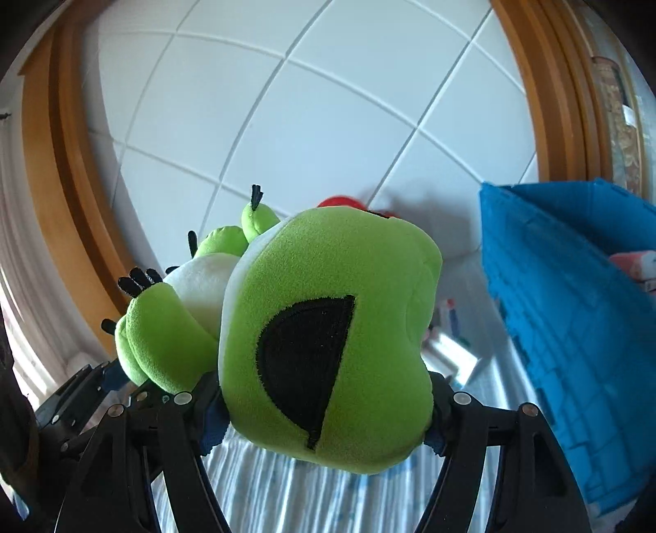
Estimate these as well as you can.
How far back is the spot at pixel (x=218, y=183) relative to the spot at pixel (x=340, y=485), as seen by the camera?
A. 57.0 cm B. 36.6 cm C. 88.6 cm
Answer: B. 36.6 cm
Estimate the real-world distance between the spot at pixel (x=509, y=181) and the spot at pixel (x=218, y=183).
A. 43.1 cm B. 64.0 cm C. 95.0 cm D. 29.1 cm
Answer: C. 95.0 cm
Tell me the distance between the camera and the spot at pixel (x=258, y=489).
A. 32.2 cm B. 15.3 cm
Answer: A. 32.2 cm
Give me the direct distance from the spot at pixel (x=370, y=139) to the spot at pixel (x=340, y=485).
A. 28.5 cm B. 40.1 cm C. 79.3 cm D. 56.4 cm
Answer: C. 79.3 cm
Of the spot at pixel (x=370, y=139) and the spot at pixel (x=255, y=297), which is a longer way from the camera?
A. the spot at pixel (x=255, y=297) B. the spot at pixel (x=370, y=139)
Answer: B. the spot at pixel (x=370, y=139)
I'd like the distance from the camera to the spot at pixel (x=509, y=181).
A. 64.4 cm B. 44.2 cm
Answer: A. 64.4 cm
